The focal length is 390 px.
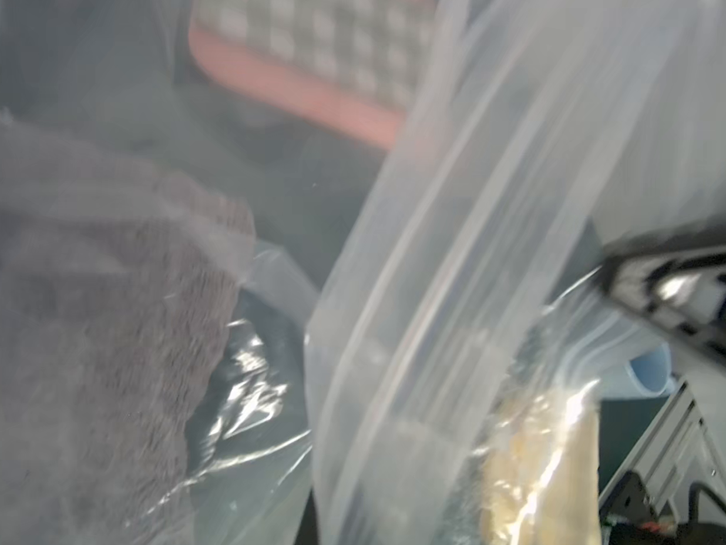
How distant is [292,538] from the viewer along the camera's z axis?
10.68 inches

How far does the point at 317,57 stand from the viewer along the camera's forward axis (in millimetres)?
349

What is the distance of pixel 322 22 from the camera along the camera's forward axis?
35.7 cm

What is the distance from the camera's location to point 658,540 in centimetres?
44.7

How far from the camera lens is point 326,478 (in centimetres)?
29.9

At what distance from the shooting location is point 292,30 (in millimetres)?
343

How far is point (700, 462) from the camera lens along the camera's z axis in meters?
0.63

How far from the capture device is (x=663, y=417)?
24.02 inches
